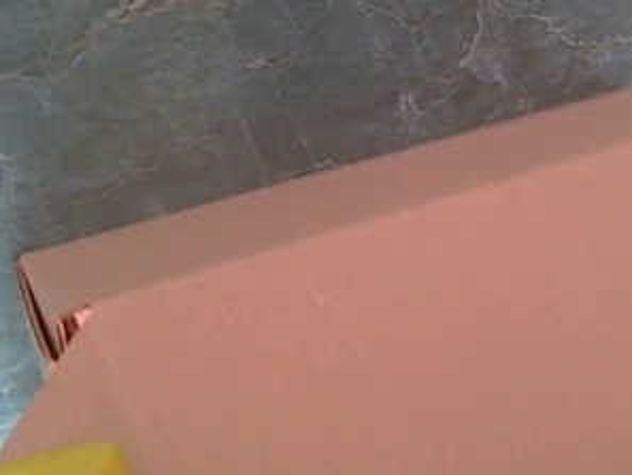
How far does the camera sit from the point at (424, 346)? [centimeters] ~12.3 cm.
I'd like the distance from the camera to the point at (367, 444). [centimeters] ~10.8 cm.
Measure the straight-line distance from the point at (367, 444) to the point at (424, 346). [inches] ~0.8 in.
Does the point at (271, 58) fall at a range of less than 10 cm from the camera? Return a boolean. False
